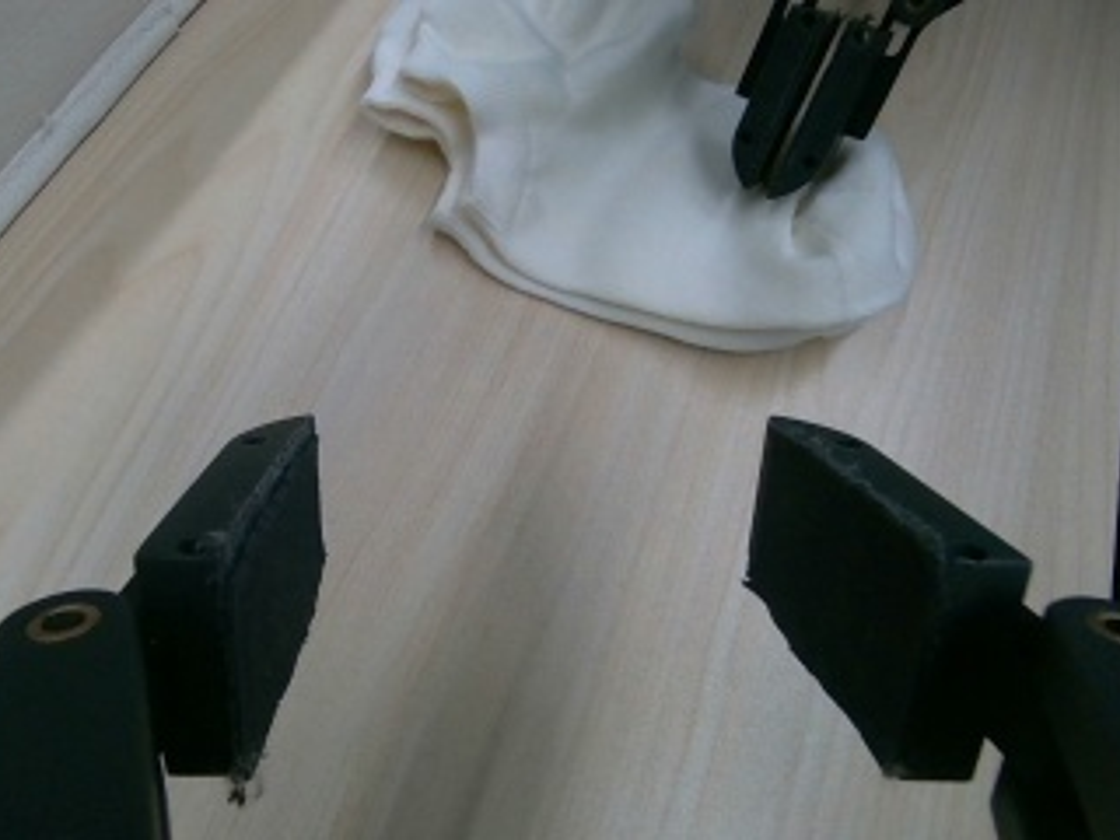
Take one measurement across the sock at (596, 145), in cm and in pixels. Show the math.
Actual span ≈ 15.0 cm
Endpoints: (369, 82), (912, 233)
Span in the image = √((912 - 369)² + (233 - 82)²) = 564 px
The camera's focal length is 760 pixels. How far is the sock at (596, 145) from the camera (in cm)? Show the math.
Distance from the camera = focal length × actual span / span in the image = 760 × 15.0 / 564 = 20.2 cm
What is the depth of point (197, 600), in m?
0.068
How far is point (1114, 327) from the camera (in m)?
0.202
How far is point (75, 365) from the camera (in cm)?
18.4
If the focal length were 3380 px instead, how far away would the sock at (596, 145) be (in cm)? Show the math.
Distance from the camera = focal length × actual span / span in the image = 3380 × 15.0 / 564 = 89.9 cm
